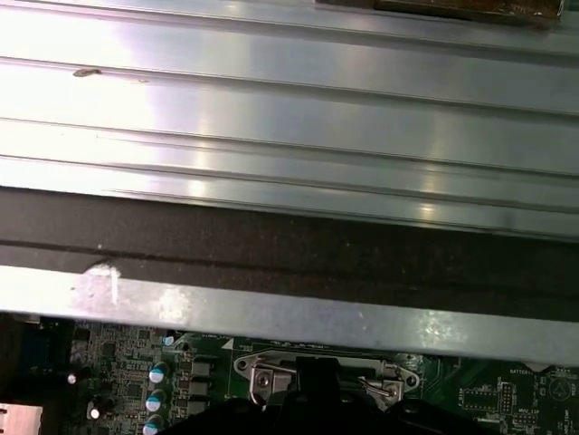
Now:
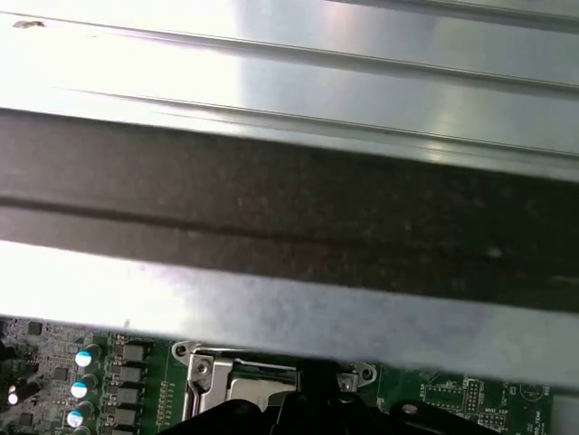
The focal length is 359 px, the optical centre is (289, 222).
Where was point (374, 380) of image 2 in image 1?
[417, 386]
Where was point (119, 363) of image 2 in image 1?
[186, 379]
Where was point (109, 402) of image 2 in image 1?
[178, 415]
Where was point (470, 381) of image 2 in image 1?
[504, 384]
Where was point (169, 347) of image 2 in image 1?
[231, 363]
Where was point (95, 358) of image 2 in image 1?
[165, 375]
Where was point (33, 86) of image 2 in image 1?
[92, 127]
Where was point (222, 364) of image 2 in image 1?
[281, 377]
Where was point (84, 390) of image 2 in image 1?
[158, 404]
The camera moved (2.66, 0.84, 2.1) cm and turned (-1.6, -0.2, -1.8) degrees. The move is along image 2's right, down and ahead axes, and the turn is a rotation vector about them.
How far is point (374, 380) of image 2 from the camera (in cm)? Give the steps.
In image 1: (417, 386)
Lens distortion: small
Without the rotation = (417, 386) rotated by (1.6, 0.2, 1.8) degrees = (412, 378)
Parallax in x = 412 - 374 = 38 px
Pixels from centre = 412 - 289 = 123 px
Depth = (focal length * move right - pixels from centre * move ahead) / parallax = (359 * 2.66 - 123 * 2.1) / 38 = (954.94 - 258.3) / 38 = 696.64 / 38 = 18.3 cm
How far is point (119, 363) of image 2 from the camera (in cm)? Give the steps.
In image 1: (186, 379)
Lens distortion: small
Without the rotation = (186, 379) rotated by (1.6, 0.2, 1.8) degrees = (184, 364)
Parallax in x = 184 - 119 = 65 px
Pixels from centre = 184 - 289 = -105 px
Depth = (focal length * move right - pixels from centre * move ahead) / parallax = (359 * 2.66 - (-105) * 2.1) / 65 = (954.94 - (-220.5)) / 65 = 1175.44 / 65 = 18.1 cm
